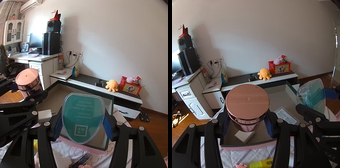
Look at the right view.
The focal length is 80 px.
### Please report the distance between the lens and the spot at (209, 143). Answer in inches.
Close to 1.6in.

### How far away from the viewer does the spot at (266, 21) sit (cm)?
About 99.9cm.

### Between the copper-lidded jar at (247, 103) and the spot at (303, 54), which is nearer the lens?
Should be the copper-lidded jar at (247, 103).

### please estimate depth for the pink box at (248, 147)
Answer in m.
Around 0.155m.

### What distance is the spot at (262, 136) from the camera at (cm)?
About 20.5cm.

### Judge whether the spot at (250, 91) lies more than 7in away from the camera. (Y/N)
N

